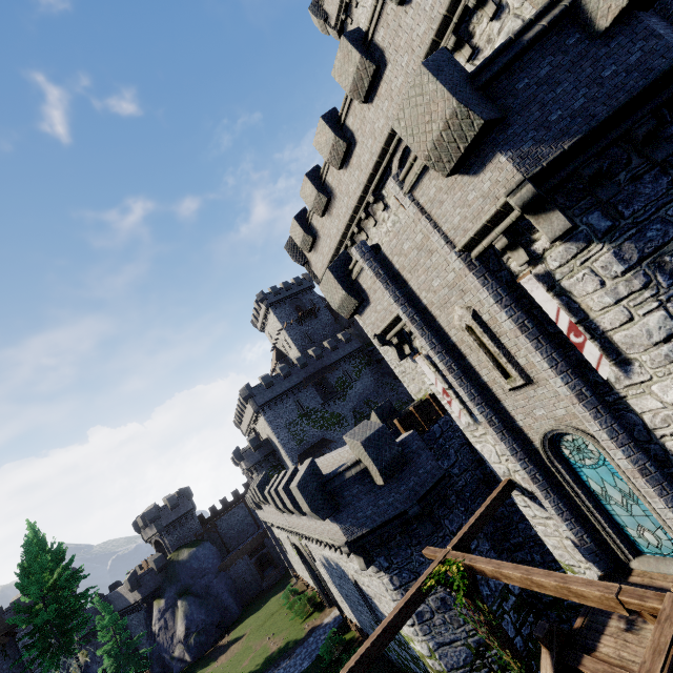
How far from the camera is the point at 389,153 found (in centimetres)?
1329

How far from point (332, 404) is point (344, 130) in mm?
40807

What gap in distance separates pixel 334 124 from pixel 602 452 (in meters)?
15.2

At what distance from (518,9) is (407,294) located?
788 centimetres

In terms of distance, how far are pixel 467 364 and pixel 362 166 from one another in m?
9.65

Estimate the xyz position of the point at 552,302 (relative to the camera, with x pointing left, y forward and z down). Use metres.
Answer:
(-4.85, 7.56, -0.77)

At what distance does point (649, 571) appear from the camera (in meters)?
8.56

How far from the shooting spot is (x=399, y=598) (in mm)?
13680

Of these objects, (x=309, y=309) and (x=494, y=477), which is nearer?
(x=494, y=477)

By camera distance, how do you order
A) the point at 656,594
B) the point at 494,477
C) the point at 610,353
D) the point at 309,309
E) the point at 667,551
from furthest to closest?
1. the point at 309,309
2. the point at 494,477
3. the point at 667,551
4. the point at 610,353
5. the point at 656,594

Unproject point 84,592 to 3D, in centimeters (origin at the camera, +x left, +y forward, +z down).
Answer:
(2382, 3183, 2422)

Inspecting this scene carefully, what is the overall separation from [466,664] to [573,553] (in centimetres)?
657

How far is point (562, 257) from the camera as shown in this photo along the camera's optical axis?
7270 millimetres

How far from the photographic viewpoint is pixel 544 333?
805 cm

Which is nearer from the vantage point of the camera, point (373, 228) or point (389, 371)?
point (373, 228)

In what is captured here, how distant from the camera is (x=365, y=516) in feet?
44.7

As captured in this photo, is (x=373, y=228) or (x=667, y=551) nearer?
(x=667, y=551)

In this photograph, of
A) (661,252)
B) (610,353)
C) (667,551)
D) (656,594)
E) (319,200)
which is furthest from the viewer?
(319,200)

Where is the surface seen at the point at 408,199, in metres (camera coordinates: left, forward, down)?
(-1.93, 9.02, -3.68)

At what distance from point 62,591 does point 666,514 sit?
3967cm

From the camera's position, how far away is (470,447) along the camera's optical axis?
1606 centimetres

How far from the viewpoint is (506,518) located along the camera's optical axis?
14617 millimetres

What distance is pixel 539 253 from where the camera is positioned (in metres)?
7.59
